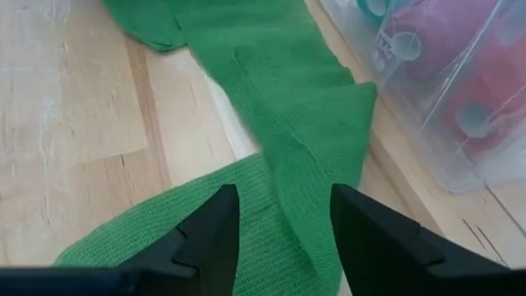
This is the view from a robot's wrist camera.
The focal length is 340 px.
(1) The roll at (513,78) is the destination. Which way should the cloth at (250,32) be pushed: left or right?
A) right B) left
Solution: A)
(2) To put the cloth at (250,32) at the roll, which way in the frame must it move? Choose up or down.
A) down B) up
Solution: A)
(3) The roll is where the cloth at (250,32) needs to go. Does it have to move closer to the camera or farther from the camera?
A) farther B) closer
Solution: B)
